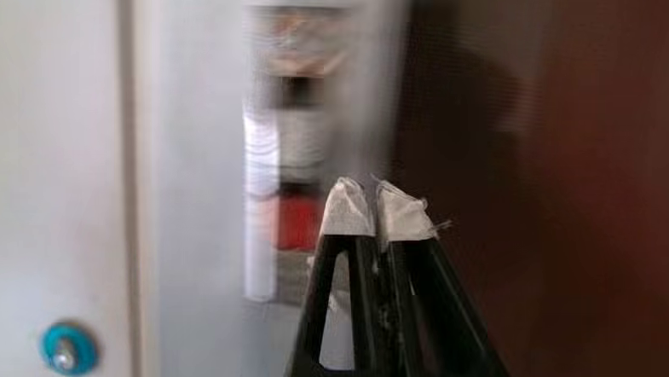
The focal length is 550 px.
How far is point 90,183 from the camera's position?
0.403 meters

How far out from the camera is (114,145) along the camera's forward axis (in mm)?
395

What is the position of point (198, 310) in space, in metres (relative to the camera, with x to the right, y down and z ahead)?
(-0.100, 0.089, 0.392)

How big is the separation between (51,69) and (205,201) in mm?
147

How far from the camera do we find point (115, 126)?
15.44 inches

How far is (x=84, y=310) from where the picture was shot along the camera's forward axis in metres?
0.429

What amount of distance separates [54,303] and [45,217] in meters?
0.072

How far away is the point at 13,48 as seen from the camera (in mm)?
383

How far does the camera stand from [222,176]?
360 millimetres

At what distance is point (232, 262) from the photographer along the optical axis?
37.6cm

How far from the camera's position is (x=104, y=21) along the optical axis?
0.374 meters

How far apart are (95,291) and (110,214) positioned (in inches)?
2.65

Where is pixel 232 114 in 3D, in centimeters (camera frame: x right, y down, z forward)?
(-6.6, -4.6, 34.7)
